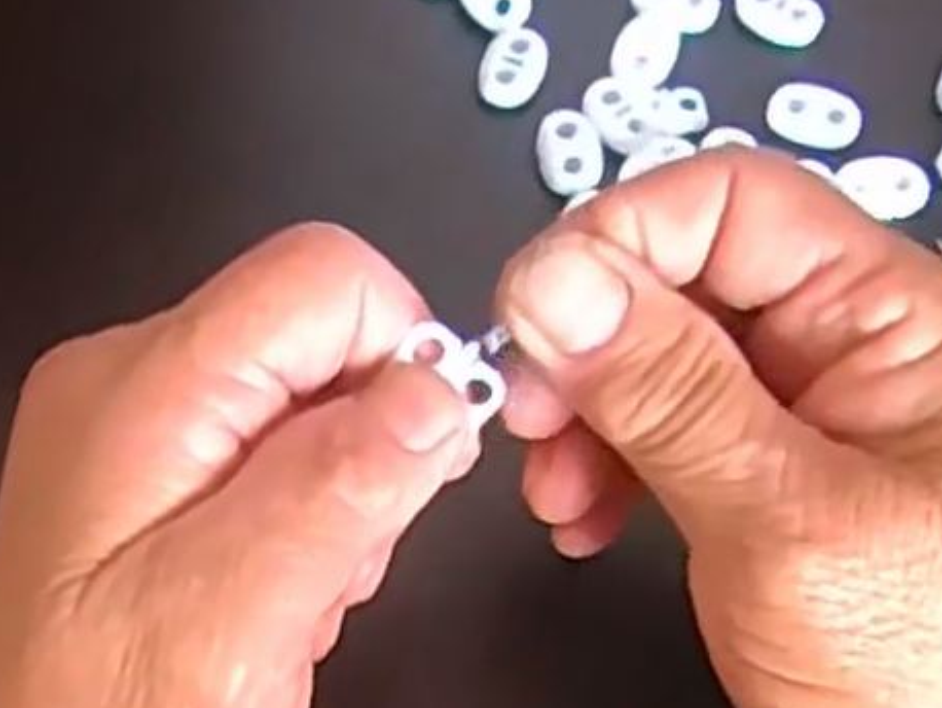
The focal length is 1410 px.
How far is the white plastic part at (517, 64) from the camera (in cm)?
35.6
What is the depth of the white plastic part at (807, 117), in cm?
35.1
